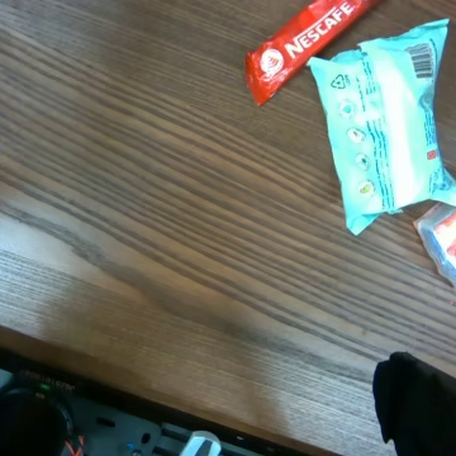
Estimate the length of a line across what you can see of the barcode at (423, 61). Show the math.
Real size ~ 2.2 cm
Edge pixels: (417, 44), (429, 77)
Apparent size = sqrt((429 - 417)**2 + (77 - 44)**2) = 35 px
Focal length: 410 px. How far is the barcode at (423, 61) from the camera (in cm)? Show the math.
Distance = focal length * real size / apparent size = 410 * 2.2 / 35 = 25.8 cm
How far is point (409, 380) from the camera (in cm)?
8.6
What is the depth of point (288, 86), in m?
0.283
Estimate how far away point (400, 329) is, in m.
0.333
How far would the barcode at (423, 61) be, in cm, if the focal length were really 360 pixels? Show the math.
Distance = focal length * real size / apparent size = 360 * 2.2 / 35 = 22.6 cm
